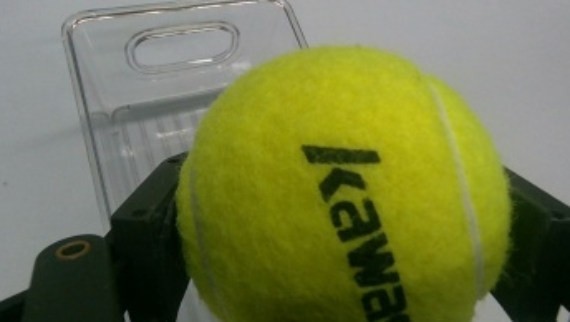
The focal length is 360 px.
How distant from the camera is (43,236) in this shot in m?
0.188

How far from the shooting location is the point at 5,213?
0.189 m

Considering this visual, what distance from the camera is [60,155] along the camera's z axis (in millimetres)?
205

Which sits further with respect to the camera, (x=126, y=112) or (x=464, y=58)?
(x=464, y=58)

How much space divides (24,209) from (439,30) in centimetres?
32.0

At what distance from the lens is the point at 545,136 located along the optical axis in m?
0.283

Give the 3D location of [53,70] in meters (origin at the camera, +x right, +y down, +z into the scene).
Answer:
(-0.143, -0.056, 0.223)

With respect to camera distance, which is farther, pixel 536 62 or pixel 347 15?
pixel 536 62

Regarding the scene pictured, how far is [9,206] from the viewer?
0.191 metres

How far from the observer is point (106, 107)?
21.1cm

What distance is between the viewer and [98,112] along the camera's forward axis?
0.208 m

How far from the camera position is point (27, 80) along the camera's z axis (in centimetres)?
21.8

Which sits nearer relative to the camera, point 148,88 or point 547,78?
point 148,88

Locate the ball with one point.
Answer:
(343, 211)

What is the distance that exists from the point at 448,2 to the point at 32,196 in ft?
1.127

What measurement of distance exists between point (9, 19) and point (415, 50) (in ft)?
0.932

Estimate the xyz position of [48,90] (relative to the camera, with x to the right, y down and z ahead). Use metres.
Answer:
(-0.143, -0.042, 0.218)

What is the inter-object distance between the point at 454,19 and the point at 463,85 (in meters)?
0.067
